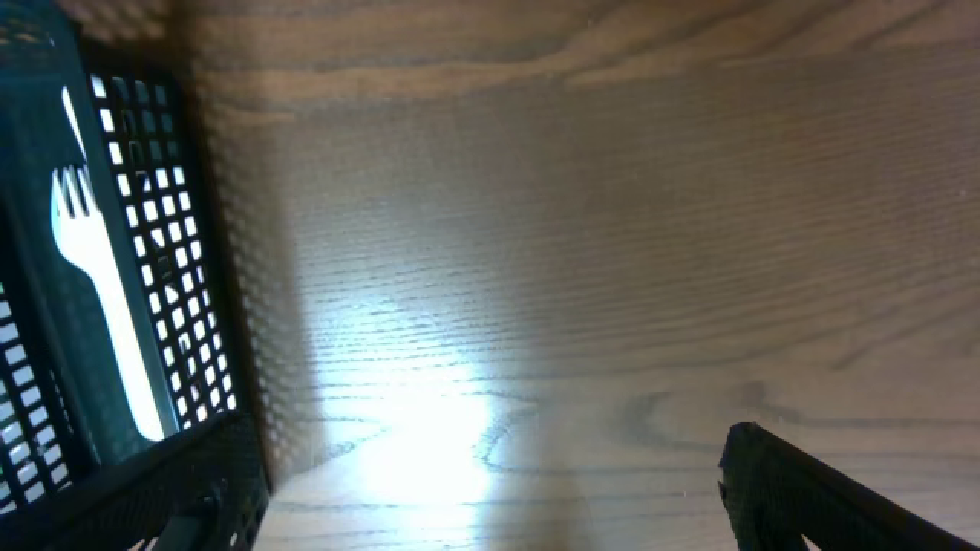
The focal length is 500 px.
(1) What distance is the black basket near (72, 443) from the camera at?
A: 7 inches
B: 11 inches
Solution: B
(2) Which way, and how far, should the hand shift sideways to be centered on the fork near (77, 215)?
A: 8 inches left
B: 8 inches right
Solution: A
(3) How far is the fork in front of your fingers, counting only the direction they point?
A: 10 inches
B: 24 inches
C: 15 inches
D: 7 inches
Solution: D
(4) By how much, and which way, is the black basket near (72, 443) off to the side of the gripper?
A: 9 inches right
B: 9 inches left
Solution: B
